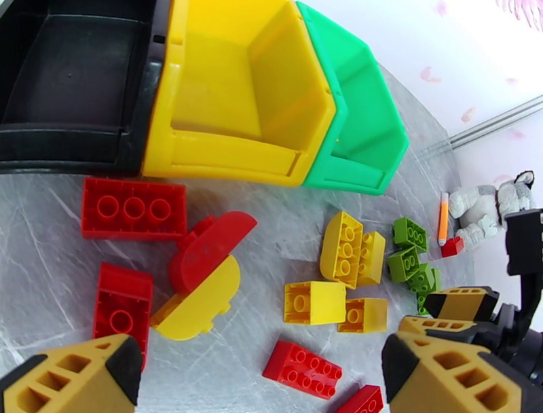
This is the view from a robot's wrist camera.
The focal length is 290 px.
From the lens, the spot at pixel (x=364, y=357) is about 25.5 cm away.
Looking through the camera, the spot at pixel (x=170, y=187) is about 16.4 cm away.
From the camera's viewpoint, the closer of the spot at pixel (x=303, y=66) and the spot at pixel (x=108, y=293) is the spot at pixel (x=108, y=293).
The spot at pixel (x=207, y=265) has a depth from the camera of 15.7 cm.
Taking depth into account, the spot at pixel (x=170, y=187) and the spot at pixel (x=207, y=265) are 5.1 cm apart.
